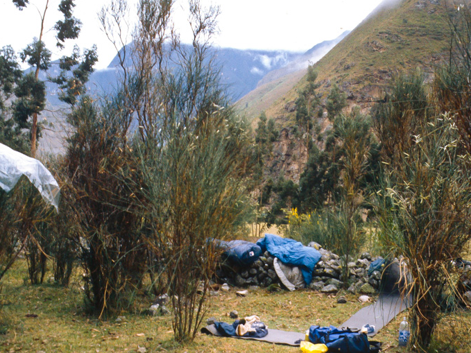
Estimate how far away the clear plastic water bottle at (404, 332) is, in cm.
466.4
